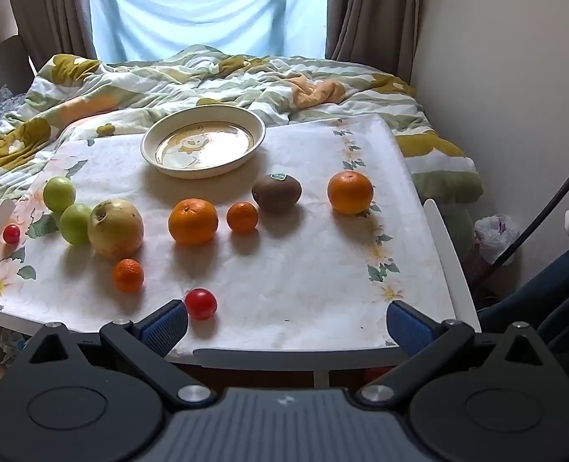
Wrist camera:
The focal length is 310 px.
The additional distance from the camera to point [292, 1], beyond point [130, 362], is 121.2 centimetres.
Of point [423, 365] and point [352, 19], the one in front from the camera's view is point [423, 365].
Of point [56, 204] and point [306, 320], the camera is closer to point [306, 320].
